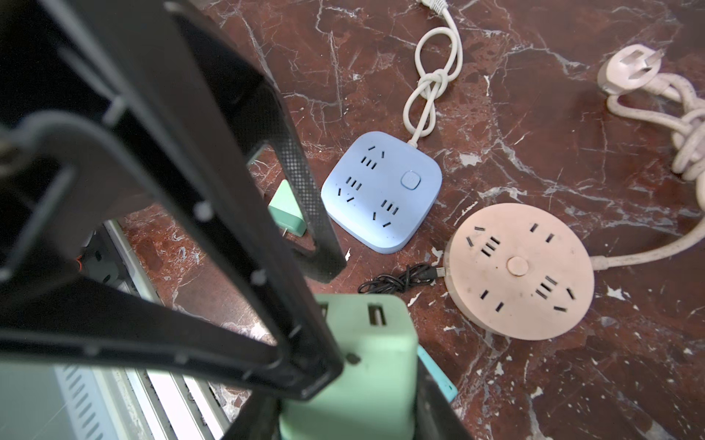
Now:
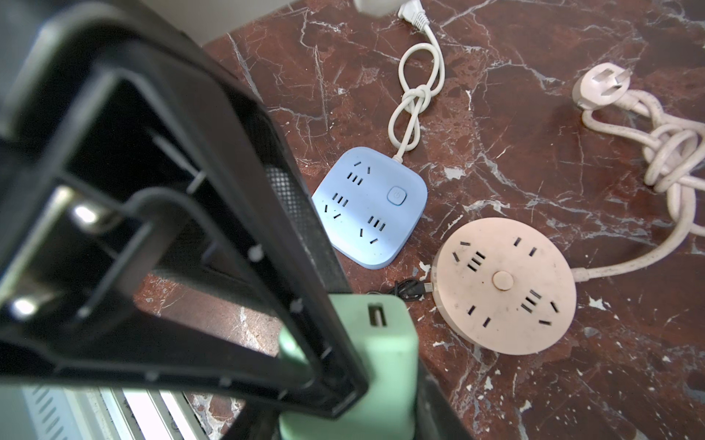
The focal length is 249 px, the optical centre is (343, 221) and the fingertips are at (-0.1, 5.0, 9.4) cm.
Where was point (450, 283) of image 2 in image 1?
[463, 267]
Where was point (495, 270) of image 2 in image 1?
[510, 255]
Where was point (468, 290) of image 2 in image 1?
[481, 275]
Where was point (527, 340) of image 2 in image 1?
[540, 325]
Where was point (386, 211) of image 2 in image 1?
[400, 195]
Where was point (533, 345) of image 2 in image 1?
[547, 331]
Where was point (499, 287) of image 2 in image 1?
[513, 273]
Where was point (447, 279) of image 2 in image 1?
[460, 263]
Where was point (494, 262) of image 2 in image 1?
[509, 247]
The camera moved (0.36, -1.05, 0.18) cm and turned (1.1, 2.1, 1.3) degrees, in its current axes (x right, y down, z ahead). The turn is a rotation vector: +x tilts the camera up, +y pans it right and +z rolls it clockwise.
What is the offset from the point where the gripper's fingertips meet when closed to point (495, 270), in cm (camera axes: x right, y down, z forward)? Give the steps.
In image 1: (510, 255)
Lens distortion: small, but non-square pixels can throw off triangulation
Depth by eye ≈ 20.1 cm
Right of the camera ≈ 12.4 cm
Down from the camera ≈ 3.7 cm
From the fingertips = (right, down, depth) - fingertips = (12.4, 3.7, 20.1) - (-0.1, 5.0, 9.4) = (12.5, -1.3, 10.7) cm
Between the fingers? no
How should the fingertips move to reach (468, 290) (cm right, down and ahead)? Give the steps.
In image 1: (481, 275)
Lens distortion: small
With the camera's turn undone = (481, 275) rotated by (-1.1, -2.1, -1.3) degrees = (471, 276)
Shift in y = 276 - 290 = -14 px
Pixels from centre = 276 - 221 = 55 px
Depth = (focal length * move down - pixels from centre * move ahead) / shift = (249 * (-1.05) - 55 * 0.18) / (-14) = (-261.45 - 9.9) / (-14) = -271.35 / (-14) = 19.4 cm
Right of the camera ≈ 9.8 cm
Down from the camera ≈ 5.1 cm
From the fingertips = (right, down, depth) - fingertips = (9.8, 5.1, 19.4) - (-0.1, 5.0, 9.4) = (9.9, 0.1, 10.0) cm
Between the fingers? no
